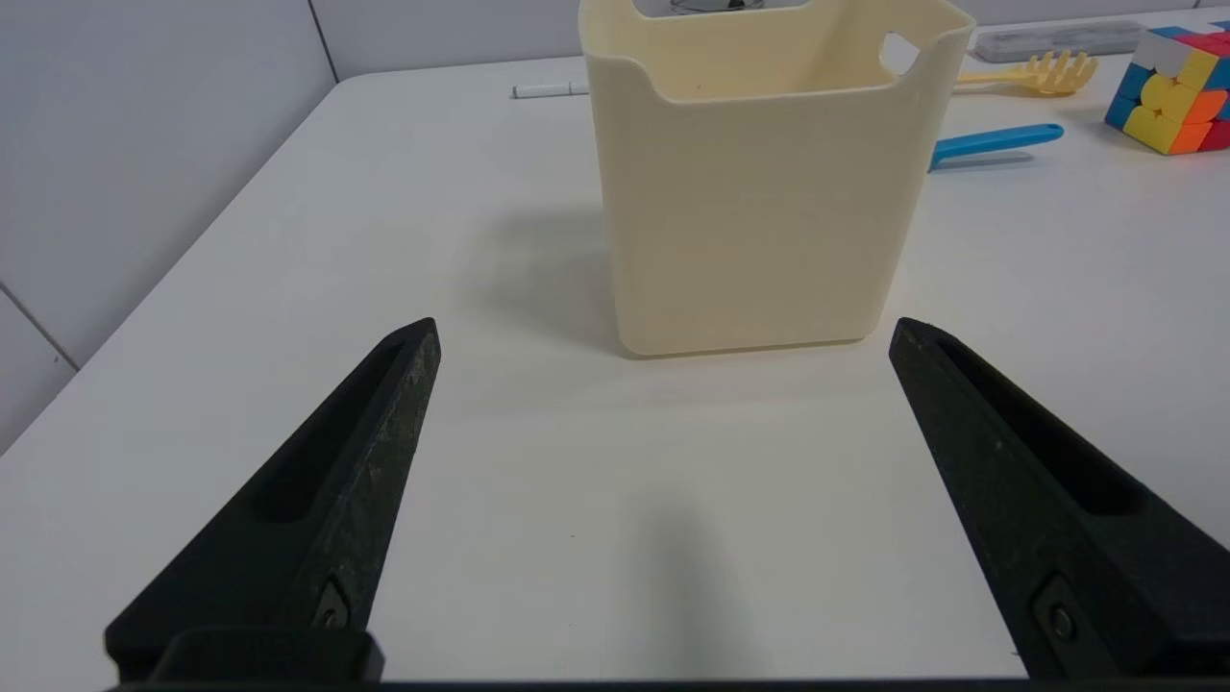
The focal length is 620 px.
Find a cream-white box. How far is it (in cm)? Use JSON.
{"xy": [759, 193], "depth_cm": 21.8}
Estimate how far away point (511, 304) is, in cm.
30.7
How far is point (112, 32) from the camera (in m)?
0.330
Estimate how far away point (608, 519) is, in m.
0.213
